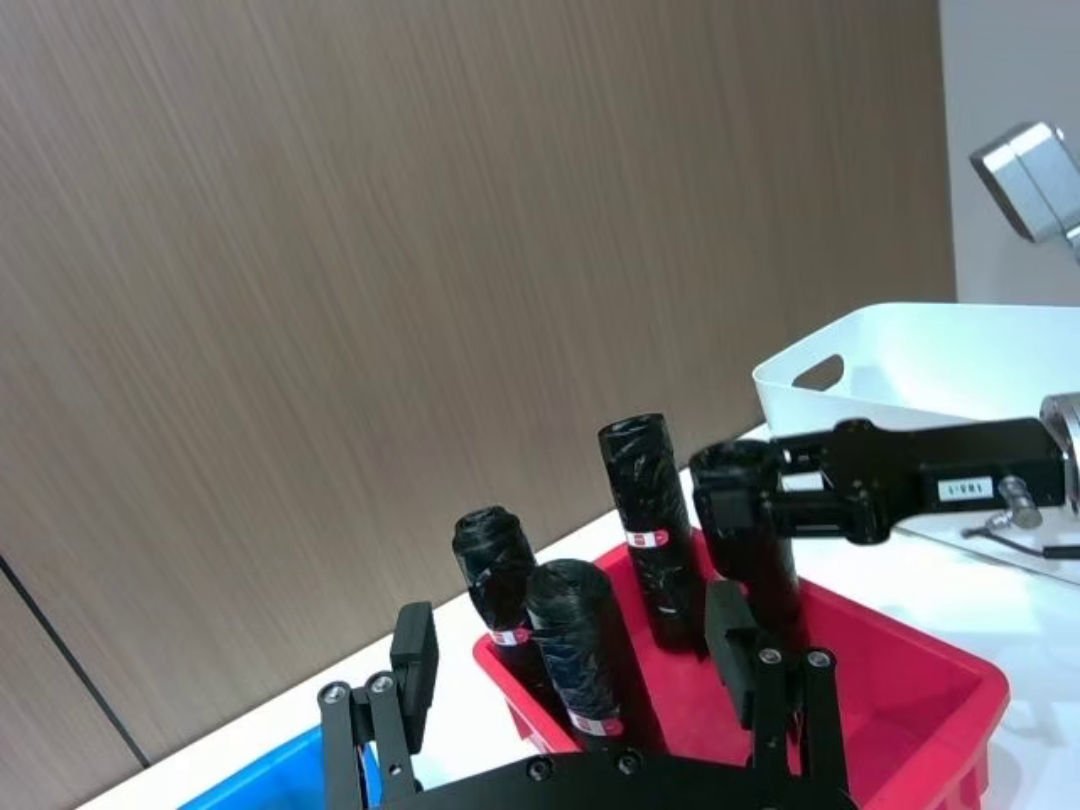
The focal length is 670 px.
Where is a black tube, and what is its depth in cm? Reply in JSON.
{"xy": [579, 628], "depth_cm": 28.8}
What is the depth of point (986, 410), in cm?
60.0
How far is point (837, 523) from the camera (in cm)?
29.9
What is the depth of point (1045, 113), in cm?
69.2
